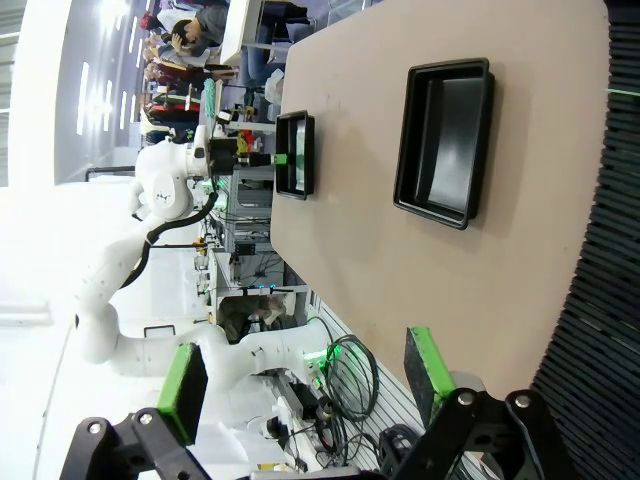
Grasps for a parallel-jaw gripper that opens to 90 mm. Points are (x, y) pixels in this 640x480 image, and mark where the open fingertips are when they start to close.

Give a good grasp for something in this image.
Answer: [[436, 225], [443, 200]]

